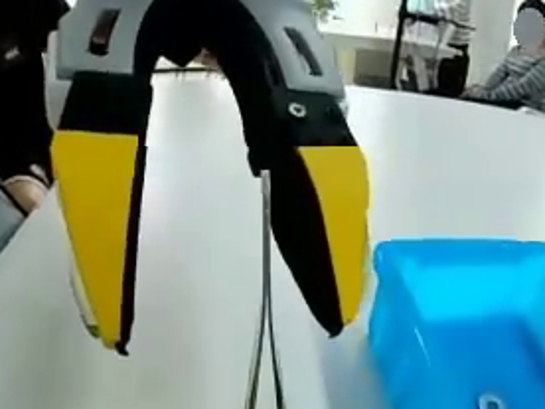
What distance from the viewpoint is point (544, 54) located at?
1.754 m

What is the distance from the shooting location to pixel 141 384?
17.5 centimetres

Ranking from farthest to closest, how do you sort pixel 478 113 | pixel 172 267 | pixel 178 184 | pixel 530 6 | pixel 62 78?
pixel 530 6 → pixel 478 113 → pixel 178 184 → pixel 172 267 → pixel 62 78

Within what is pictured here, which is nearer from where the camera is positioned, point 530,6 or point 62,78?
point 62,78

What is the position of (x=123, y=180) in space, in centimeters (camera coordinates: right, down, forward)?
(-3.4, -0.6, 9.0)

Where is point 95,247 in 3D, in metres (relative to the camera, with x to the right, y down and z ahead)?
(-0.037, 0.008, 0.082)

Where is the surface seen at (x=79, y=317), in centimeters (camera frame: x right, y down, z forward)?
(-10.8, 6.1, 21.0)

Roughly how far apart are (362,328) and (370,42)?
7.176 feet

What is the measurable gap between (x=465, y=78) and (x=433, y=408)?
246.9 cm

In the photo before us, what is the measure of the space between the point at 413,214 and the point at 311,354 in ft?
0.591

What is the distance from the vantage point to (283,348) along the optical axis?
0.662 feet

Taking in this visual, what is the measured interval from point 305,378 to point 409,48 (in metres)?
2.248

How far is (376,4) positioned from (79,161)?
4.277 m

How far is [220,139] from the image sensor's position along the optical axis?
0.464m

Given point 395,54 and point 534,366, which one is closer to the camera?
point 534,366

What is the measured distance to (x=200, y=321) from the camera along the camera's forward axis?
216mm

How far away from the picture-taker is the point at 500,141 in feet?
1.828

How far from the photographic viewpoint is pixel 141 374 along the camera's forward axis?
0.180 meters

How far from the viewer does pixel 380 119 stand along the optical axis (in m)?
0.576

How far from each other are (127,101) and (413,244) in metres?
0.148

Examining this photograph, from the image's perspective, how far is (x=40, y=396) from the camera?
0.526ft

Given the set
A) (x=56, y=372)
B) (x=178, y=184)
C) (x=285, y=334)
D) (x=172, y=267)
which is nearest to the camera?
(x=56, y=372)

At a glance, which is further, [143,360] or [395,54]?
[395,54]
